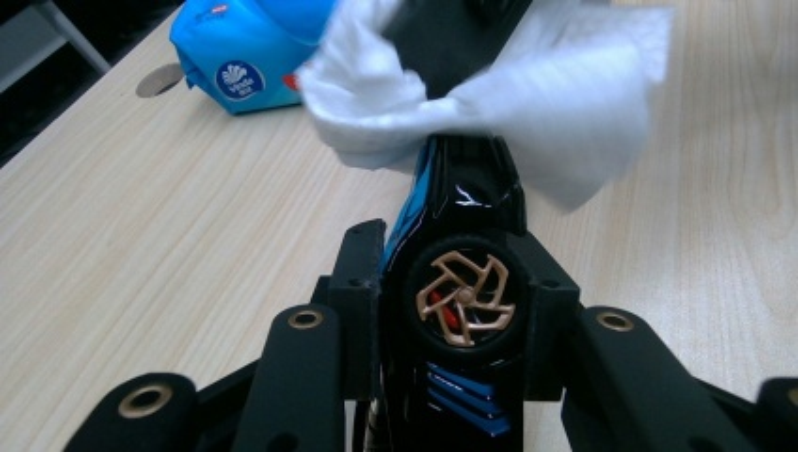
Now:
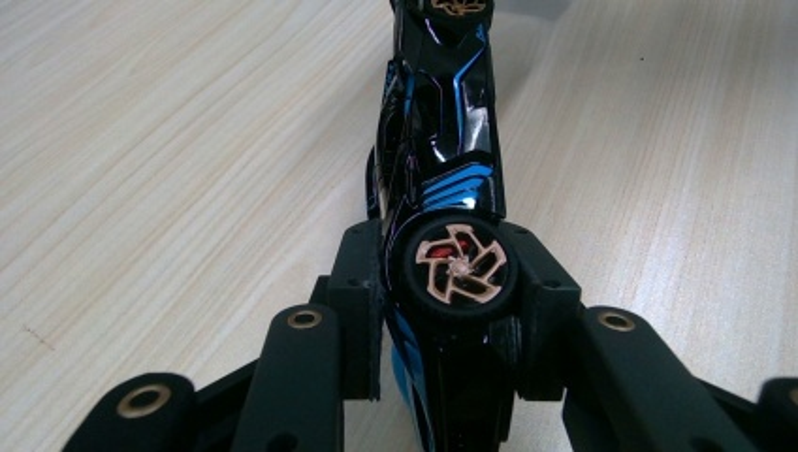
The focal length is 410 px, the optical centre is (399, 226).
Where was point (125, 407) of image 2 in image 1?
on the gripper
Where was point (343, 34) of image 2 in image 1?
[283, 178]
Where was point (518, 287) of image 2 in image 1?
on the gripper
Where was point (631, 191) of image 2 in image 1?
hidden
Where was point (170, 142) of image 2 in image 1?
[144, 312]
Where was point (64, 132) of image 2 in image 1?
[56, 314]
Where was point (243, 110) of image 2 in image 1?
[203, 270]
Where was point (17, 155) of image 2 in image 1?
[18, 344]
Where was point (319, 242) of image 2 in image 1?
hidden
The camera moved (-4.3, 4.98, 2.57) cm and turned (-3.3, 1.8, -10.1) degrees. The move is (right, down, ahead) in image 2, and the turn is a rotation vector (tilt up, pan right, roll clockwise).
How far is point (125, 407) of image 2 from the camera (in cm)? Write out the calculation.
In image 1: it moves with the camera, so can't triangulate
Depth ≈ 5.5 cm
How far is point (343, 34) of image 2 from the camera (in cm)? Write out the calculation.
In image 1: (283, 178)
Lens distortion: small
Corrected for the turn = (283, 178) rotated by (3.3, -1.8, 10.1) degrees = (280, 132)
Shift in y = 132 - 34 = 98 px
Pixels from centre = 132 - 226 = -94 px
Depth = (focal length * move down - pixels from centre * move ahead) / shift = (410 * 4.98 - (-94) * 2.57) / 98 = (2041.8 - (-241.58)) / 98 = 2283.38 / 98 = 23.3 cm
